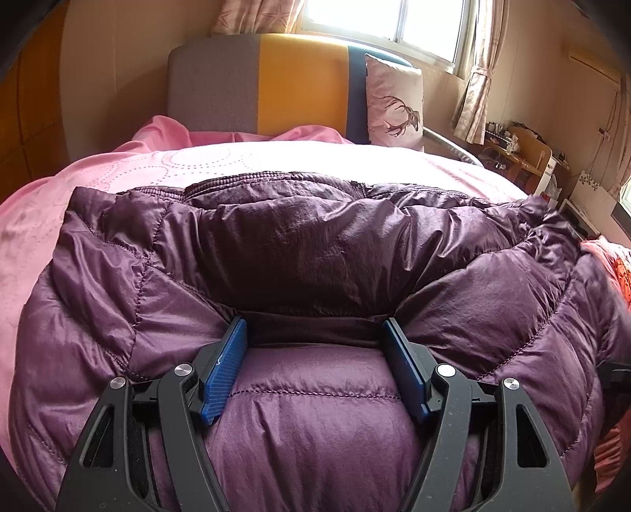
Query: Give the pixel coordinates of the deer-print pillow.
Result: (394,103)
Query: Now find how far the point at (463,415) is from the point at (436,263).
Result: approximately 9.0 centimetres
Query: Camera distance of the point at (161,92)?
Result: approximately 71.2 centimetres
